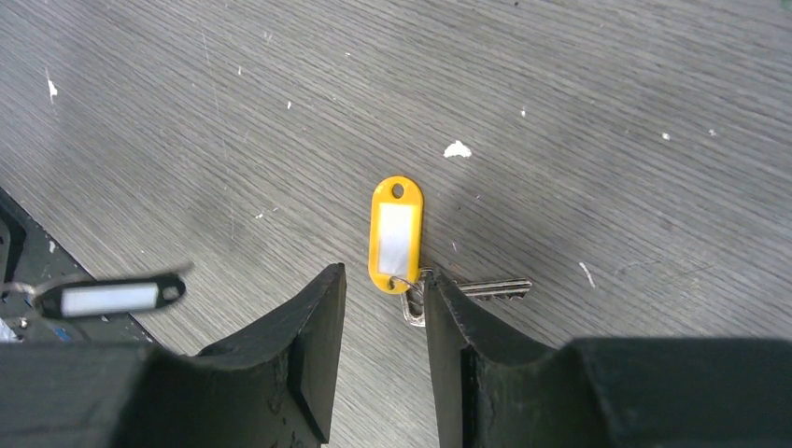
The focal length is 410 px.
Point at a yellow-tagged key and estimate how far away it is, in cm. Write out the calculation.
Location: (397, 200)
Endpoints: (392, 293), (398, 177)
Apparent span = √((398 − 392)² + (293 − 177)²) = 116 px
Physical span ≈ 4.9 cm
Distance from the camera = focal length × physical span ÷ apparent span = 410 × 4.9 ÷ 116 = 17.3 cm
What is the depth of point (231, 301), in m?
0.218
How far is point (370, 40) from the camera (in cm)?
16.4
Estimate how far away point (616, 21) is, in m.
0.128
